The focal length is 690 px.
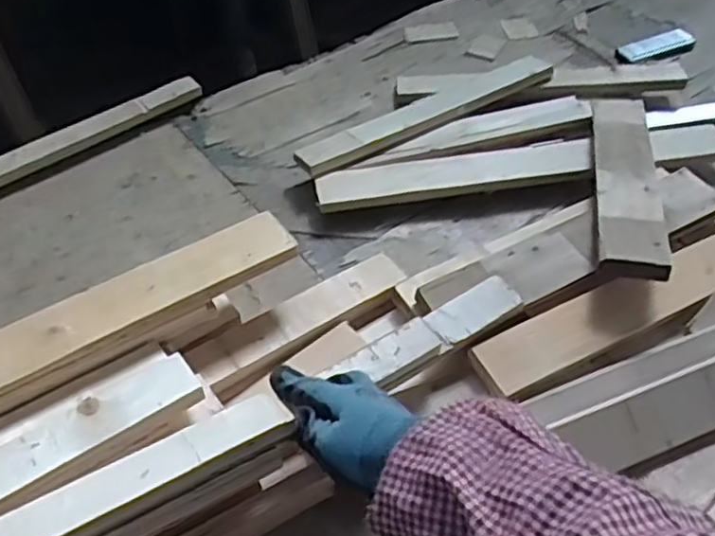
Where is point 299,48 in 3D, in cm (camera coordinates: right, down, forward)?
(-16.3, -61.4, 193.7)

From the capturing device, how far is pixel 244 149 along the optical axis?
2.640 feet

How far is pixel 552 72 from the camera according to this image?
0.849 meters

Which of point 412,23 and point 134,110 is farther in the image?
point 412,23

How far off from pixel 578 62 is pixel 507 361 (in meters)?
0.503

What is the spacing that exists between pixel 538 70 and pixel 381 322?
0.402 meters

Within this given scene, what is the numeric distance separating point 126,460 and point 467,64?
697 mm

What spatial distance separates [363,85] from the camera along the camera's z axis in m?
0.889

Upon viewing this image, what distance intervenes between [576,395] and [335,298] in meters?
0.212

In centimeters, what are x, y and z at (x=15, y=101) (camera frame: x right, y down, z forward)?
(-80.8, -39.3, 159.2)

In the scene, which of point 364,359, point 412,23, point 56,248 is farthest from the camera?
point 412,23

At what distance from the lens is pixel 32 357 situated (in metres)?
0.489

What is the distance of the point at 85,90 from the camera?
1.668m

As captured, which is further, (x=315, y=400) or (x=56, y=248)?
(x=56, y=248)

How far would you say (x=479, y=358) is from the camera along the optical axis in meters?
0.554

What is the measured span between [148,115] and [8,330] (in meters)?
0.397

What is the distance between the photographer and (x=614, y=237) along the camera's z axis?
1.955ft

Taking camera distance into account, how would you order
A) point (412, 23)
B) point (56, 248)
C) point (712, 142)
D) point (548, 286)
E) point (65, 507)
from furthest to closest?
1. point (412, 23)
2. point (712, 142)
3. point (56, 248)
4. point (548, 286)
5. point (65, 507)

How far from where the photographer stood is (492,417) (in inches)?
14.09

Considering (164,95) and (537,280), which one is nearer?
(537,280)

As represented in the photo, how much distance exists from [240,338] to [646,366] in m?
0.333

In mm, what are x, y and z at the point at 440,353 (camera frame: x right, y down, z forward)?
(65, 68, 546)

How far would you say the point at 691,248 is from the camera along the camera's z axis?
65.3 centimetres
